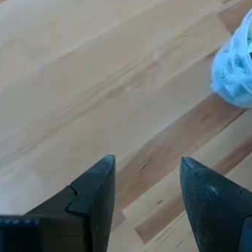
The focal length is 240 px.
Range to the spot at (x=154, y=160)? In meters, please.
0.275
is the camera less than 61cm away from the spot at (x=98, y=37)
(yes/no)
yes
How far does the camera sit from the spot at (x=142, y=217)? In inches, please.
10.3
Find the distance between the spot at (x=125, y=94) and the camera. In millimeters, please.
282
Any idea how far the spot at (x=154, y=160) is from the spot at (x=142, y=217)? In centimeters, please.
6.4
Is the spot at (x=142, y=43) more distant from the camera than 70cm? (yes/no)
no
